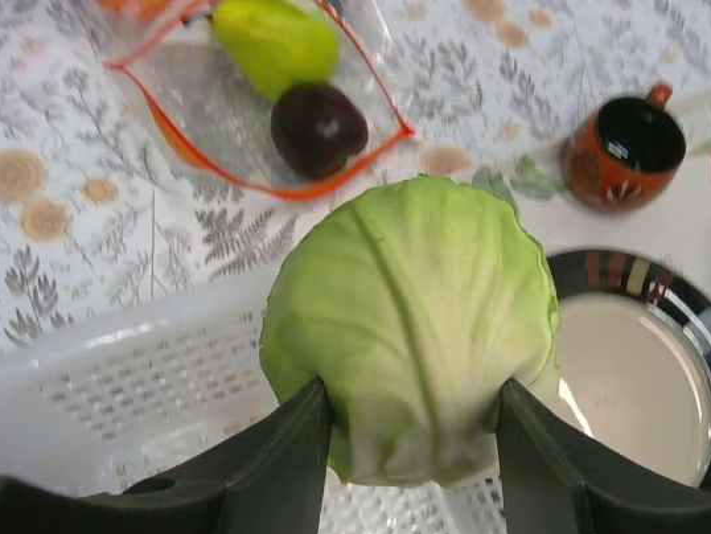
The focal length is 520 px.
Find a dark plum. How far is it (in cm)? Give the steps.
Pixel: (317, 126)
Opposite edges: (284, 93), (346, 163)
Apparent size = √((346 - 284)² + (163 - 93)²) = 94 px
True size ≈ 6.0 cm
Depth = focal length × true size / apparent size = 520 × 6.0 / 94 = 33.2 cm
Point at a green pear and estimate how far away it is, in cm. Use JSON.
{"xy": [282, 45], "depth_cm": 33.9}
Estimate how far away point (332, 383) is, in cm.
13.6
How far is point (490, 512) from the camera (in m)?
0.318
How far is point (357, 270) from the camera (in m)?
0.138
